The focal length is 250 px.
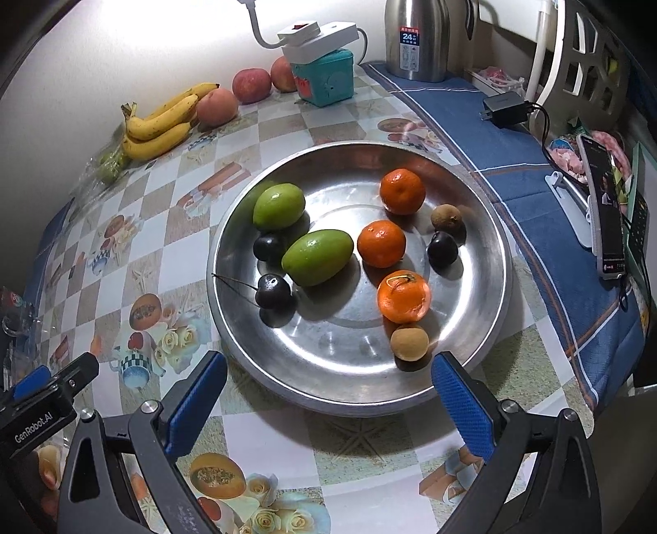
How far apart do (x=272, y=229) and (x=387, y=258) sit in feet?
0.32

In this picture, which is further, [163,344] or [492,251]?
[163,344]

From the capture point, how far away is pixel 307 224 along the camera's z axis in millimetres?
224

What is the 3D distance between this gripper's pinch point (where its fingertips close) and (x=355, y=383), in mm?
44

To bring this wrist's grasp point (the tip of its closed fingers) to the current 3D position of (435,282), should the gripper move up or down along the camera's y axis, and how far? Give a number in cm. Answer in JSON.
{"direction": "up", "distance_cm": 3.6}

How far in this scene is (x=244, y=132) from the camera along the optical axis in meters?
0.31

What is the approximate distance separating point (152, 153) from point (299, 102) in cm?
27.7

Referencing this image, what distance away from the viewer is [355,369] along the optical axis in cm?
16.7

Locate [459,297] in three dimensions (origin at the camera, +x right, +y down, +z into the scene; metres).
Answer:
(0.103, 0.011, 0.176)

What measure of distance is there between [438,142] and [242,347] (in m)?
0.30

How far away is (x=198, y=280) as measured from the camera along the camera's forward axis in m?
0.22

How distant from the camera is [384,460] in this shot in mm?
134

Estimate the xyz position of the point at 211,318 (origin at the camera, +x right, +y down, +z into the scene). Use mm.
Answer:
(-100, 31, 200)

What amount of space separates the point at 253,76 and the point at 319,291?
410mm

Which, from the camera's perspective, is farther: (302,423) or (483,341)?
(302,423)

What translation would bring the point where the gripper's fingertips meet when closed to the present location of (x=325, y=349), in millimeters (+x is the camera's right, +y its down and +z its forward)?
(-2, 12, 48)

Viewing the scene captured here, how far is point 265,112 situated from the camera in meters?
0.33

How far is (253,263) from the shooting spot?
8.33 inches

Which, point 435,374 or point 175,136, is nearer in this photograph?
point 435,374

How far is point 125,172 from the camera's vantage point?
360mm

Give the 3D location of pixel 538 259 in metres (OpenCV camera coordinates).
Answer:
(0.202, -0.022, 0.178)

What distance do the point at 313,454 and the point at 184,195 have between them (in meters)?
0.32

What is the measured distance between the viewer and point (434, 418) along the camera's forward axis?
14.3cm

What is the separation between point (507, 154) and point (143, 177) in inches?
21.99

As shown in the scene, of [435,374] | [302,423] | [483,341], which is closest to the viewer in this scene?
[435,374]

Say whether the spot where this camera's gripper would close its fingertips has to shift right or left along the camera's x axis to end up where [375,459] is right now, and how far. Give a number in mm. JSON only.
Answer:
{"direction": "right", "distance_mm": 31}

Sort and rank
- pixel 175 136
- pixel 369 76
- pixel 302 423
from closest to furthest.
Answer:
pixel 302 423 → pixel 175 136 → pixel 369 76
